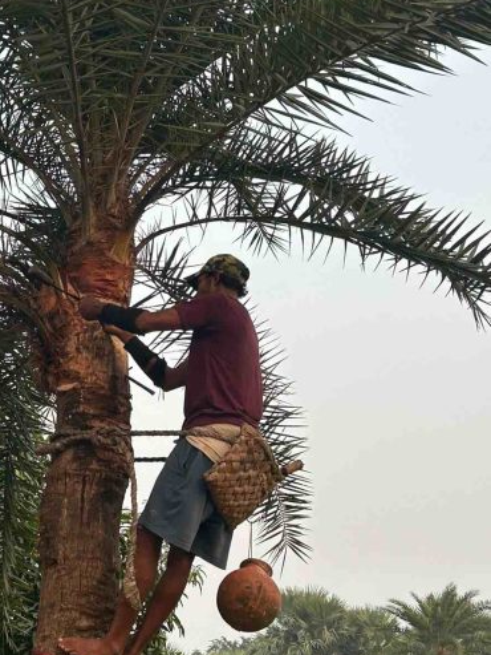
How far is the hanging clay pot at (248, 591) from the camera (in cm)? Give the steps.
Edge pixels: (250, 558), (249, 633)
Real size ~ 33.3 cm
Size in pixels = sqrt((250 - 249)**2 + (633 - 558)**2) = 75 px
Focal length ~ 1130 px
Distance from the camera = focal length * real size / size in pixels = 1130 * 33.3 / 75 = 501.7 cm
